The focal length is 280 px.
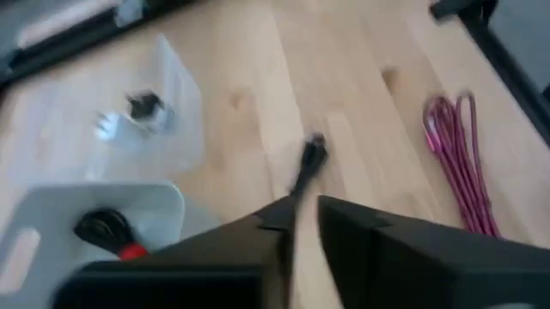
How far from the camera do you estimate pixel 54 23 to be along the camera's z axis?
583 mm

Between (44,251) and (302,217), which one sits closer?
(302,217)

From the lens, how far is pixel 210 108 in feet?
1.17

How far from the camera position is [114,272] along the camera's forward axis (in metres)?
0.04

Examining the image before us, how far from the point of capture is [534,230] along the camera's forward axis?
0.20 metres

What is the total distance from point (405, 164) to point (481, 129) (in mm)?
71

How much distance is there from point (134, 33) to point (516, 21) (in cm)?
54.7

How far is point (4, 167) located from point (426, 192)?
618 mm

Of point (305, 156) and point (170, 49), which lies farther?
point (170, 49)

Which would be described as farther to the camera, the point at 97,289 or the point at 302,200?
the point at 302,200

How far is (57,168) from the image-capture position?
0.41 m

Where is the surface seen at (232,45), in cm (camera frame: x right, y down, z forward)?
(-6.4, -16.1, 39.5)

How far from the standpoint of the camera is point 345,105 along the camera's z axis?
11.60 inches

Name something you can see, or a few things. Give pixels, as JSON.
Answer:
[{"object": "black cable", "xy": [310, 151]}]

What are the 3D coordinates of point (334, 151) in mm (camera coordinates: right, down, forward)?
(57, -6, 277)

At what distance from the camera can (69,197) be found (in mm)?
282

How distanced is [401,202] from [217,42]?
33.2 cm

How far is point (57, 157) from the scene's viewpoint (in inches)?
16.65
